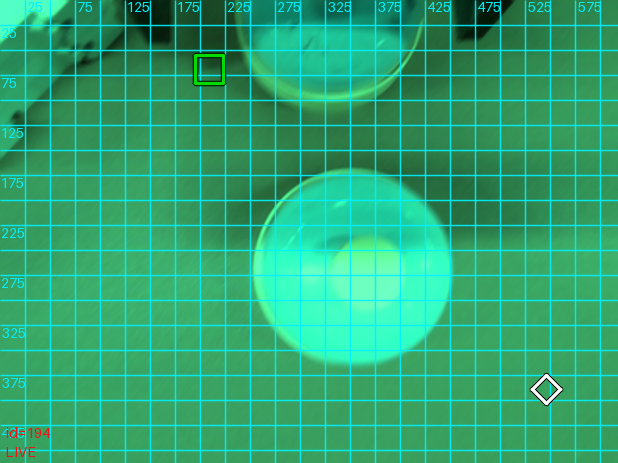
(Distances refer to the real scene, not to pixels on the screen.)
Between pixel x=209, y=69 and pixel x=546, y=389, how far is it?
It's about 16.3 cm.
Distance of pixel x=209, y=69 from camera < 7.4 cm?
No.
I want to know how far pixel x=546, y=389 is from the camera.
I'd say 17.4 cm.
